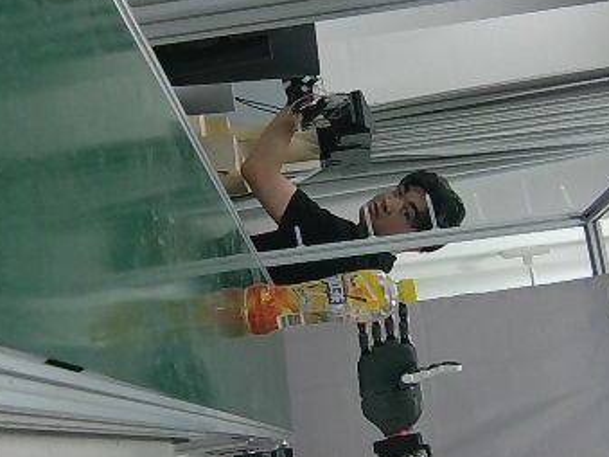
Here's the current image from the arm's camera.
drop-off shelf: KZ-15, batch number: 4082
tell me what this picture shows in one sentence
a sideways view of a dark robotic hand next to a drink bottle on a shiny green surface, with a person in a black t-shirt in the background holding up one arm.

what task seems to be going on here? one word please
grasping

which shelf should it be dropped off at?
shelf KZ-15

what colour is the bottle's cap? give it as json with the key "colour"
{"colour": "yellow"}

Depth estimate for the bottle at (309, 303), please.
1.17 metres

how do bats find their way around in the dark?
most bats use echolocation, making high-pitched sounds and listening for the echoes.

